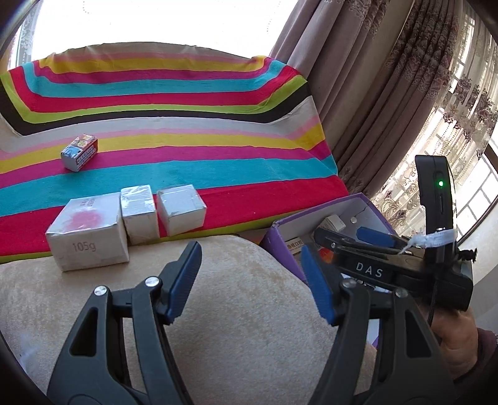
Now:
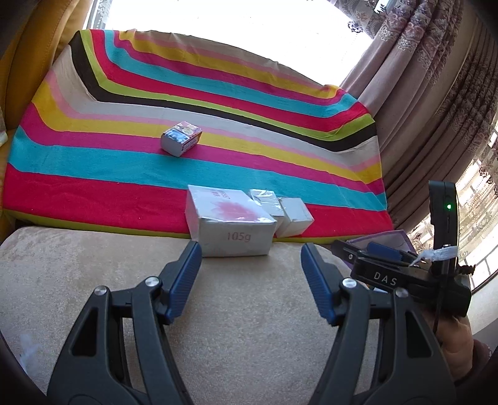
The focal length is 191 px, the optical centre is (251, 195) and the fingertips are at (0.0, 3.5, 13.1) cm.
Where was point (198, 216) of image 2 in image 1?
[46, 231]
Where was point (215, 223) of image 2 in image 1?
[57, 236]
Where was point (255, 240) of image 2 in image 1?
[101, 247]
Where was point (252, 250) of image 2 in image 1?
[104, 258]
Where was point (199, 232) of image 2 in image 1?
[52, 247]
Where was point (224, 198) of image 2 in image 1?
[86, 206]
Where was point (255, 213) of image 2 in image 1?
[102, 217]
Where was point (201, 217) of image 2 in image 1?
[47, 233]
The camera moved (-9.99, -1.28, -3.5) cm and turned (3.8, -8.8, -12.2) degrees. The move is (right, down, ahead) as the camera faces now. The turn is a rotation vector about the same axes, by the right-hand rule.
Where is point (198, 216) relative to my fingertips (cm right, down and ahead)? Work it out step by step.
In image 1: (46, 231)
Lens distortion: too large to triangulate
Estimated depth: about 13.2 cm
Right of the camera: about -3.8 cm
Down from the camera: about 1.6 cm
Offset = (right, down, depth) - fingertips = (-3.8, 1.6, 13.2) - (0.0, 3.5, 13.1) = (-3.8, -1.9, 0.1) cm
Is that point where the fingertips would close? maybe
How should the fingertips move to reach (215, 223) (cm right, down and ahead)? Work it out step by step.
In image 1: (57, 236)
Lens distortion: too large to triangulate
Estimated depth: about 13.1 cm
Right of the camera = (x - centre x) * depth / focal length = (215 - 251) * 13.1 / 191 = -2.5 cm
Down from the camera = (y - centre y) * depth / focal length = (223 - 195) * 13.1 / 191 = 1.9 cm
Offset = (right, down, depth) - fingertips = (-2.5, 1.9, 13.1) - (0.0, 3.5, 13.1) = (-2.5, -1.6, 0.0) cm
Is that point where the fingertips would close? maybe
